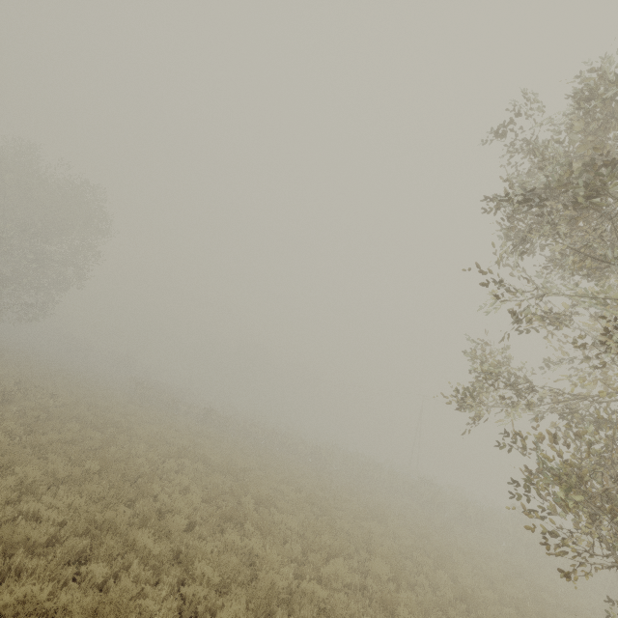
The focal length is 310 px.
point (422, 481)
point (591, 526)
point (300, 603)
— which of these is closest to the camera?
point (591, 526)

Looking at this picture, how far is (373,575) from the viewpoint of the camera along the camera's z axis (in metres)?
8.62

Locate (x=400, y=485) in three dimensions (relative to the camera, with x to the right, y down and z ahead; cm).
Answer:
(760, 1469, 2575)

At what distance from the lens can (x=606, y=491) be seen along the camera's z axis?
4.51 metres

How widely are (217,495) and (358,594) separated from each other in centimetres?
537

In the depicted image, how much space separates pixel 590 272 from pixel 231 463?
1705 cm

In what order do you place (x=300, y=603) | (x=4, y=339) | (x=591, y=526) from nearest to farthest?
(x=591, y=526), (x=300, y=603), (x=4, y=339)

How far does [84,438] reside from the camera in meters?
11.7

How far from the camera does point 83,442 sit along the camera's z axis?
37.3ft

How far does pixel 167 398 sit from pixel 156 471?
64.3 ft

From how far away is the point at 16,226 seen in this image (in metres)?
23.0

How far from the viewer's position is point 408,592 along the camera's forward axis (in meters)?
8.09

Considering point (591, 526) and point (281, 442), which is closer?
point (591, 526)

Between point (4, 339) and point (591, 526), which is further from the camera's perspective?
point (4, 339)

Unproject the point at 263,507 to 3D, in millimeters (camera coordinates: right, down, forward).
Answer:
(-1666, 7210, 11227)

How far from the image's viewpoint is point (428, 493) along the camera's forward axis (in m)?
23.9

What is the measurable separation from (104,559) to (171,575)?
1.26m

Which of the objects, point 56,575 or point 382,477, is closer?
point 56,575

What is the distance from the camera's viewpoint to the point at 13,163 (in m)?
27.7

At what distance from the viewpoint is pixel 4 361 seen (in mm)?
22984

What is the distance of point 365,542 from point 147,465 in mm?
8510
